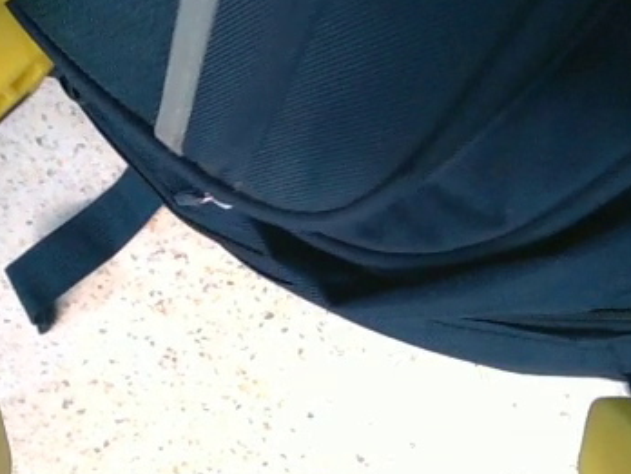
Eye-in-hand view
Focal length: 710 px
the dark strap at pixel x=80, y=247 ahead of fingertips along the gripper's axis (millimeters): 192
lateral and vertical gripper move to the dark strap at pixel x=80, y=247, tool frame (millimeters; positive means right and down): -89, 94
